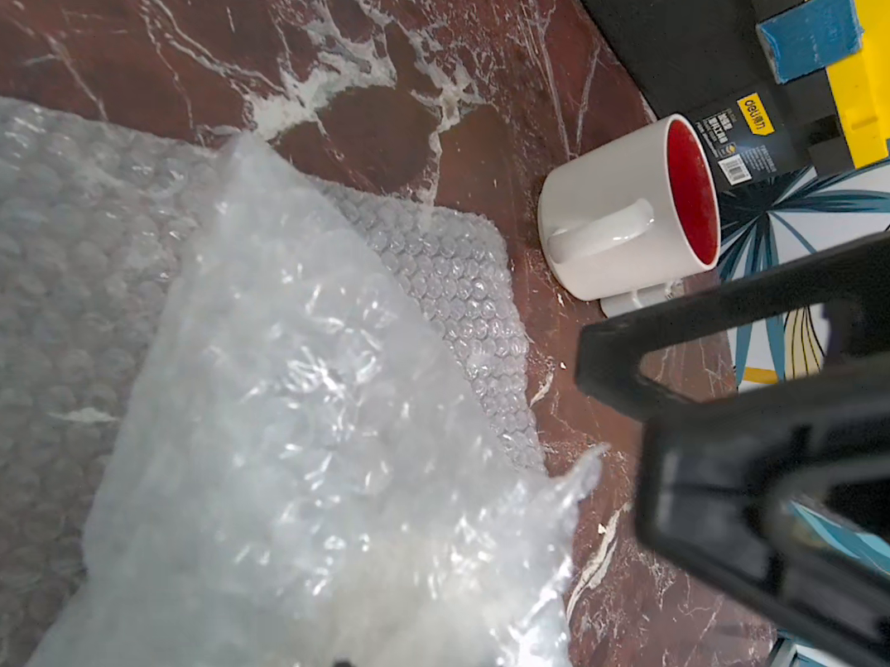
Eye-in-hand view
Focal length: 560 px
If this image were displayed normally, would the mug at x=628, y=207 show up on the right or left half?

right

If I flick the mug at x=628, y=207 sideways toward whichever left-or-right border of the image is closest, does it go left or right?

right

